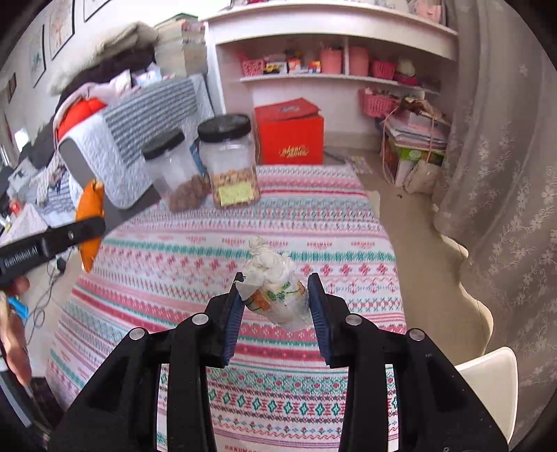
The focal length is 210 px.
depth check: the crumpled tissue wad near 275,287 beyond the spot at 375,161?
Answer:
no
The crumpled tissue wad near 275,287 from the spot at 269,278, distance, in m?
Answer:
~0.006 meters
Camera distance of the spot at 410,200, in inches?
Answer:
~31.2 inches
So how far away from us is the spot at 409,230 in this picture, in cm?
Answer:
~68.2 centimeters
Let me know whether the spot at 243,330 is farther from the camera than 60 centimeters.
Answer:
no
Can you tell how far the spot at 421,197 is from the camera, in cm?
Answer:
~80.1 centimeters
